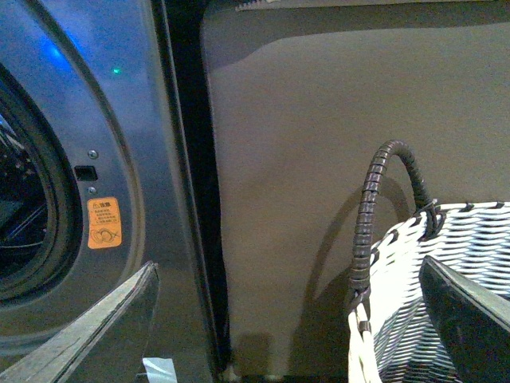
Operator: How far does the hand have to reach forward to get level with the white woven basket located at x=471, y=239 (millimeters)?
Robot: 191 mm
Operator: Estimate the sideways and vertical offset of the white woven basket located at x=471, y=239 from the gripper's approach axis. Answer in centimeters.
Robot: Right by 22.1 cm, down by 13.9 cm
